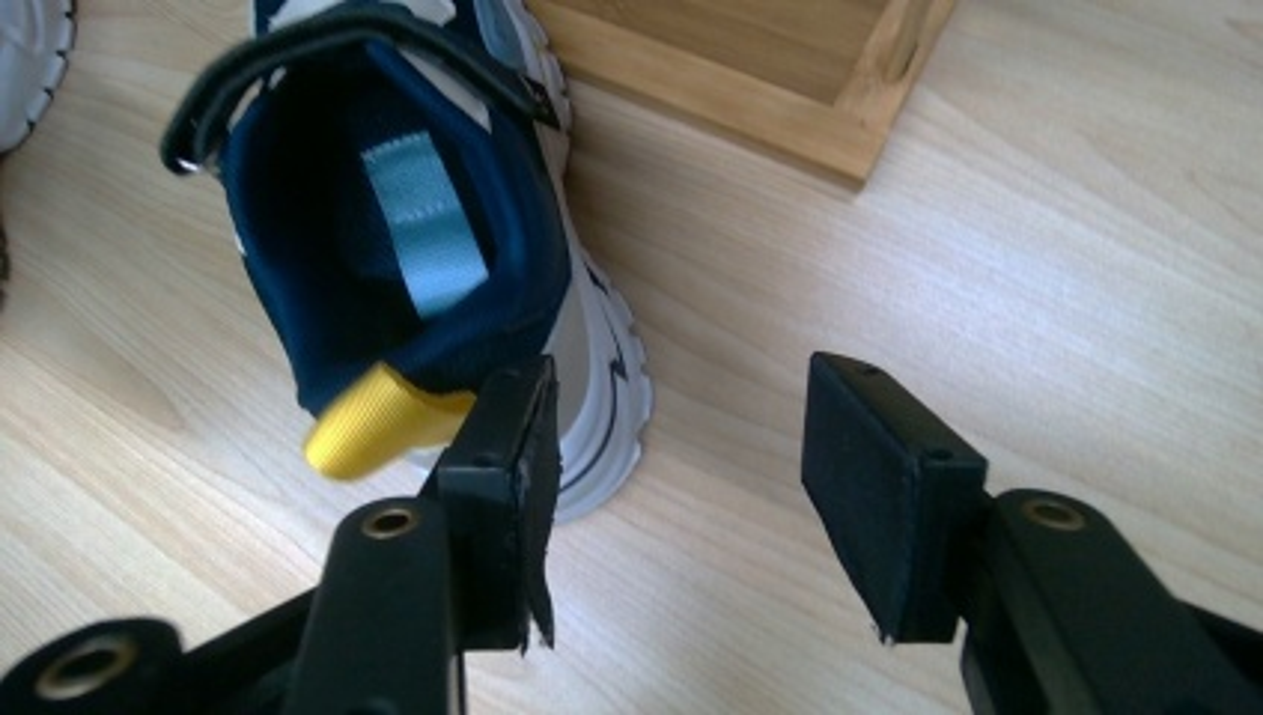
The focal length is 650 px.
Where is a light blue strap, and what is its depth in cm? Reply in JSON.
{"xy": [433, 233], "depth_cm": 16.9}
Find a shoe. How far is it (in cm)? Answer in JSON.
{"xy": [34, 67], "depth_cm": 28.9}
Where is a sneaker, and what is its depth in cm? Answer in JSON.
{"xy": [388, 156], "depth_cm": 17.7}
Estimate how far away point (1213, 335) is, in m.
0.19
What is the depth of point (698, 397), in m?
0.21
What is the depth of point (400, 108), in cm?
17.9
